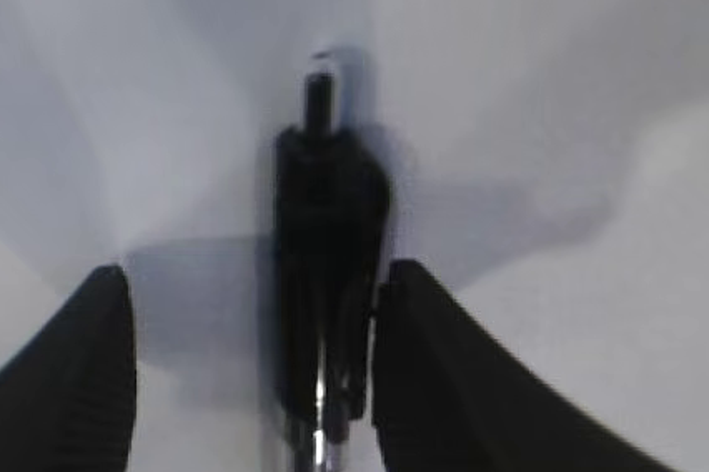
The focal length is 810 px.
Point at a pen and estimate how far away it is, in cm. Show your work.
Position in the image: (330, 196)
Endpoints: (275, 300), (371, 302)
Span in pixels = sqrt((371 - 275)^2 + (302 - 300)^2) = 96 px
True span: about 1.4 cm
Distance = focal length * true span / span in pixels = 810 * 1.4 / 96 = 11.8 cm
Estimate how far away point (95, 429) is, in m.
0.093
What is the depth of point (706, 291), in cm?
12.3
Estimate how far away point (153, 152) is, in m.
0.114
